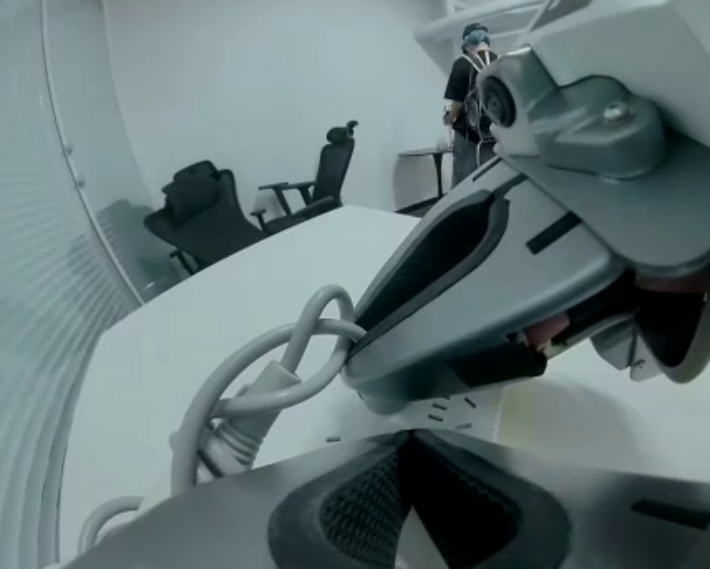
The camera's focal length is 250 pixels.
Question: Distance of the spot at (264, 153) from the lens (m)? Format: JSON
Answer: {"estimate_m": 1.80}

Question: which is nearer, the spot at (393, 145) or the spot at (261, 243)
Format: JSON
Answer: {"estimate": "spot at (261, 243)"}

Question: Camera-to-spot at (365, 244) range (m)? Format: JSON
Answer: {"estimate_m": 0.39}

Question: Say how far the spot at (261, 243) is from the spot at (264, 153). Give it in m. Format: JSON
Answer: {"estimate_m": 1.66}

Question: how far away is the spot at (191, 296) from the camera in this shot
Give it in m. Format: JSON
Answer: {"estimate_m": 0.38}

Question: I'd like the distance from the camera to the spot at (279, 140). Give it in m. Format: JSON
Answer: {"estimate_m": 1.82}

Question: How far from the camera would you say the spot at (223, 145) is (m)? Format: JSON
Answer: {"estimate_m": 1.63}

